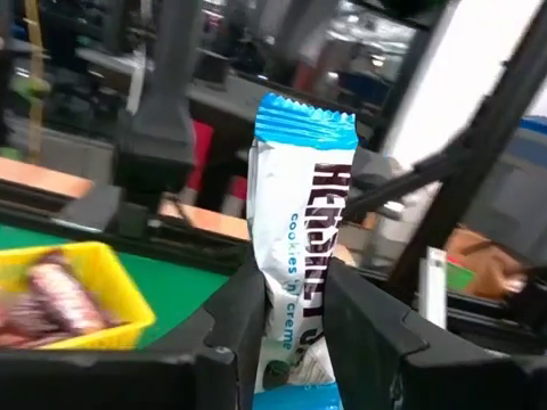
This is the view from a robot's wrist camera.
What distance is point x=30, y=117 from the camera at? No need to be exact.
7ft
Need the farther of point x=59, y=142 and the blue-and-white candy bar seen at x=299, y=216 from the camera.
point x=59, y=142
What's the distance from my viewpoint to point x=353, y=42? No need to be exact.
10ft
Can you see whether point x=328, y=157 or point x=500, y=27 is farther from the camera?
point x=500, y=27
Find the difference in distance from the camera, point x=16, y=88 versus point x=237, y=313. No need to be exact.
6ft
